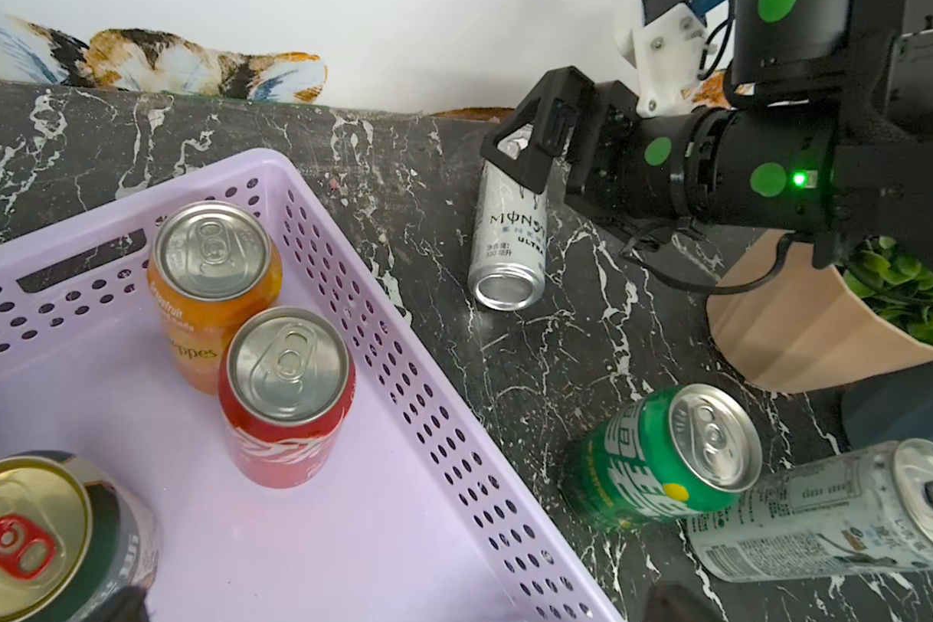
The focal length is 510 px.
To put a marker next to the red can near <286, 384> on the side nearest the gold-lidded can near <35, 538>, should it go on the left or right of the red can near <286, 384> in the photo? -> left
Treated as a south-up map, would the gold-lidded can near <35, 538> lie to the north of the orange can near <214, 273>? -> yes
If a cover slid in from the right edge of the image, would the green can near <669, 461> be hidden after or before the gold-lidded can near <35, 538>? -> before
